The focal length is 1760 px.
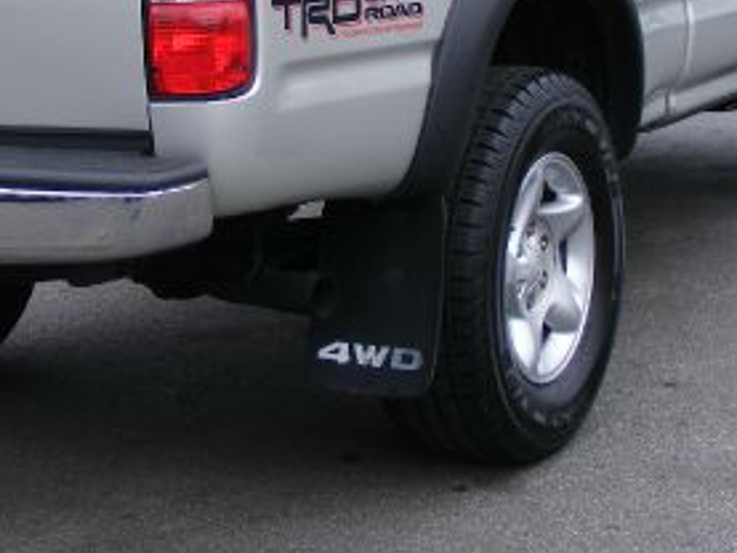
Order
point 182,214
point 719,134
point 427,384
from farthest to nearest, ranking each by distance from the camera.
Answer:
point 719,134, point 427,384, point 182,214

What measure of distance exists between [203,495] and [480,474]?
0.62 m

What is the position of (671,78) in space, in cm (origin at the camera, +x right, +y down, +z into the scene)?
(82, -54, 481)

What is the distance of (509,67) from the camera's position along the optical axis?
12.9 feet

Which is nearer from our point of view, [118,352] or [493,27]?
[493,27]

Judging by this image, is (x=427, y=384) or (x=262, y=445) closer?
(x=427, y=384)

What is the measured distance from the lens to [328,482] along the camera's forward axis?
13.0ft

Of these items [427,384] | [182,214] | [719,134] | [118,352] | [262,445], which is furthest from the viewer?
[719,134]

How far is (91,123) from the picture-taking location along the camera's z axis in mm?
3088

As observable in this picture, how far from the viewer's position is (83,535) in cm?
371

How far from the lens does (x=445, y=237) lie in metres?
3.63

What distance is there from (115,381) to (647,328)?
1543mm

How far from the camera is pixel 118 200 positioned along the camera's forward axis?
2.94 metres

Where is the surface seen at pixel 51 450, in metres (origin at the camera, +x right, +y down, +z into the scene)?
(-0.77, 0.42, 4.26)

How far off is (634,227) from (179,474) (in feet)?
9.46

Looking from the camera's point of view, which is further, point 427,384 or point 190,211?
point 427,384

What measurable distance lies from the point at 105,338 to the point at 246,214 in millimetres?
2048

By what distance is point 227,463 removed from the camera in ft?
13.6

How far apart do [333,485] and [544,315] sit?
0.63 m

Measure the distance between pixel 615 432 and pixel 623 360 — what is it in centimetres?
60

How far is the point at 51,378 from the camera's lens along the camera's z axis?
4871 millimetres

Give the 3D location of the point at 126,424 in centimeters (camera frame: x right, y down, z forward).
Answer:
(-61, 37, 445)

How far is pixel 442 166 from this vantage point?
3.52 meters
